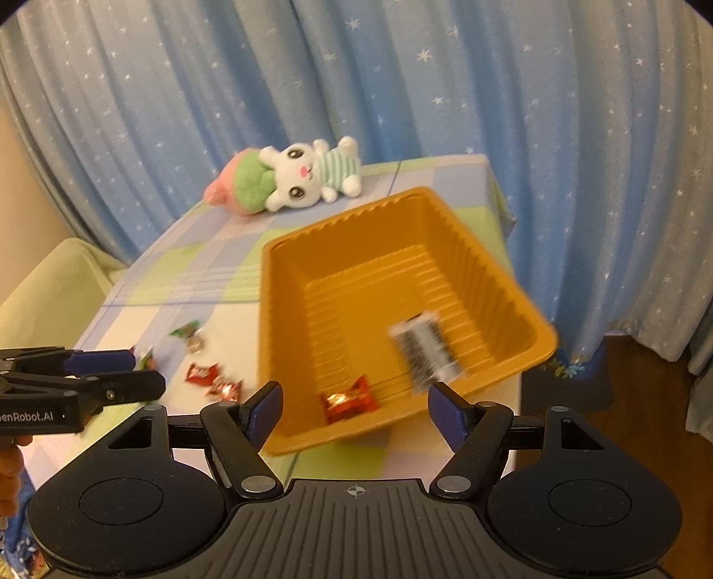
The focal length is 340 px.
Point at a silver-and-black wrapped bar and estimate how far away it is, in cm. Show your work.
Position in the image: (424, 351)
Endpoints: (405, 361), (445, 342)
Size in the image = √((445 − 405)² + (361 − 342)²) = 44 px
Actual size ≈ 3.8 cm
Depth = focal length × actual size ÷ size in the image = 340 × 3.8 ÷ 44 = 29.4 cm
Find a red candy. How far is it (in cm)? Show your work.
Position in the image: (350, 398)
Endpoints: (326, 407), (370, 392)
Size in the image = √((370 − 326)² + (407 − 392)²) = 46 px
Actual size ≈ 3.9 cm
Depth = focal length × actual size ÷ size in the image = 340 × 3.9 ÷ 46 = 28.8 cm
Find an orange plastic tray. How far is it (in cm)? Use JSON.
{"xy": [276, 311], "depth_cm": 31.8}
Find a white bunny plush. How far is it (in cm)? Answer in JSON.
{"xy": [290, 180], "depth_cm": 55.7}
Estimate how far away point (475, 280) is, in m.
0.283
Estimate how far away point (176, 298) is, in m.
0.518
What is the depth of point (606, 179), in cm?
52.8
